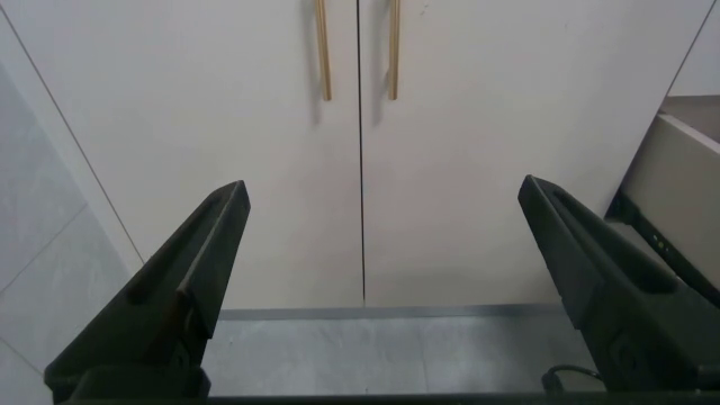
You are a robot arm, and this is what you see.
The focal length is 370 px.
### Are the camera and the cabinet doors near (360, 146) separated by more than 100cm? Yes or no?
No

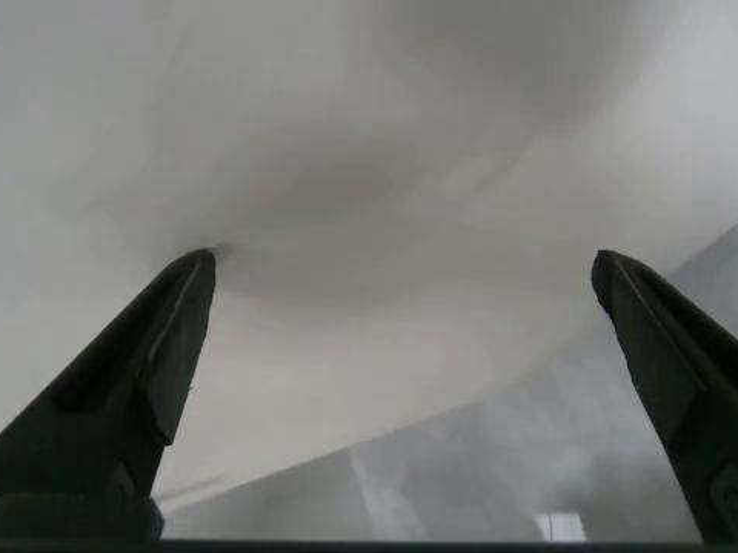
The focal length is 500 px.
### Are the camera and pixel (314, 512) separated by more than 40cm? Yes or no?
Yes

